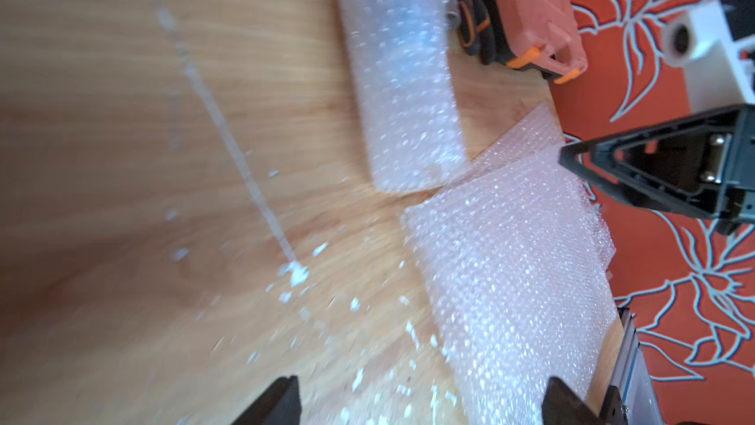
1. How far is the flat bubble wrap sheet at pixel column 511, row 288 from my fingertips?
25.8 cm
